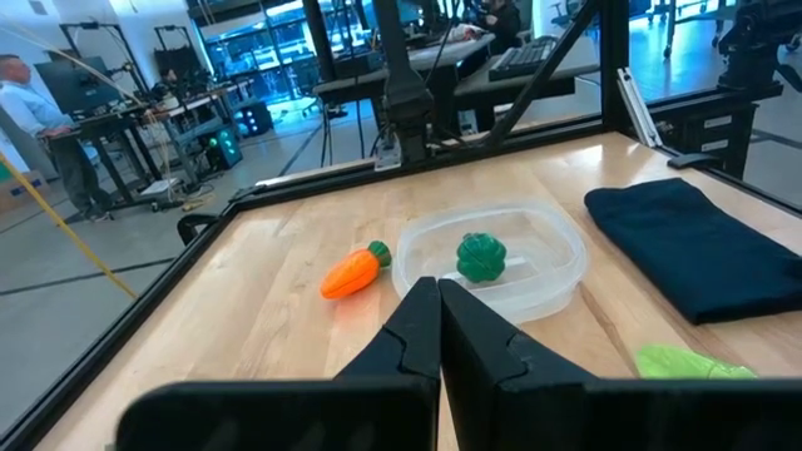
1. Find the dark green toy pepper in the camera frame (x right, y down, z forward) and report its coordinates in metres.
(0.074, 0.021, 0.394)
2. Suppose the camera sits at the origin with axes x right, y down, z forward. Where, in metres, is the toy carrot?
(-0.054, 0.046, 0.444)
